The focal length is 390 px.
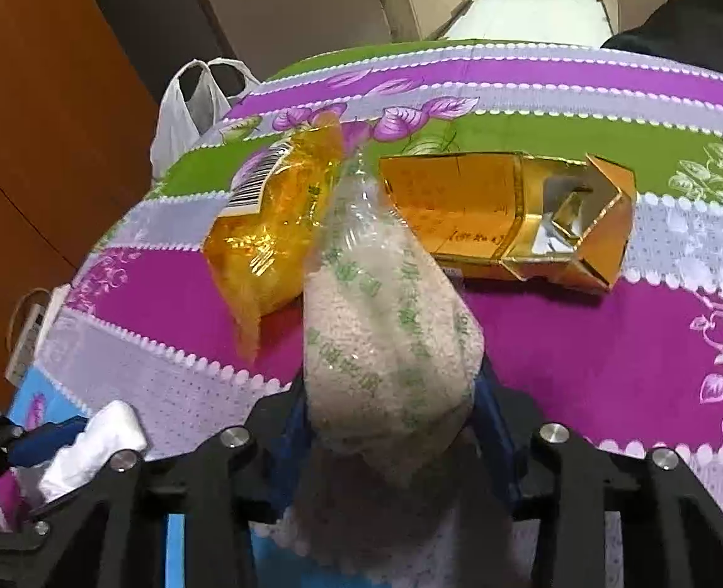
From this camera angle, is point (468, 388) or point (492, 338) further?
point (492, 338)

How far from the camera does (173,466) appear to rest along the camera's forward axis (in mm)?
76

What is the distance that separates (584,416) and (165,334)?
0.20 m

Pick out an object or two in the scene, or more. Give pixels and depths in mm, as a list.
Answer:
- orange plastic wrapper (273, 232): 143 mm
- gold carton (505, 224): 132 mm

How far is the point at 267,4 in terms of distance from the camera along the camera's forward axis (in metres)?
0.64

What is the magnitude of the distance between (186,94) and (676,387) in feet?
2.45

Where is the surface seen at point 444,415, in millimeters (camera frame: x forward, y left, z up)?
(94, -21, -31)

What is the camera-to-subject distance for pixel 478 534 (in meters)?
0.10

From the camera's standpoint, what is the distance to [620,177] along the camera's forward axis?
106 millimetres

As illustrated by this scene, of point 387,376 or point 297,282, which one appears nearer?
point 387,376

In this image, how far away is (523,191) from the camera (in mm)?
128

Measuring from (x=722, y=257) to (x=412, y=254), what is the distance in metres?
0.14

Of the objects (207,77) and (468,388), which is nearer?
(468,388)

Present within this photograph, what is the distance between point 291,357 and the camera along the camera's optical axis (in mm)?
154

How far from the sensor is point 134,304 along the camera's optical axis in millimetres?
216

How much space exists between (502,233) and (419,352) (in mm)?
64

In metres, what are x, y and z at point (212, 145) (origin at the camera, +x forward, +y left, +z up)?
(0.306, 0.134, 0.128)

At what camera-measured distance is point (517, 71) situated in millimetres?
221
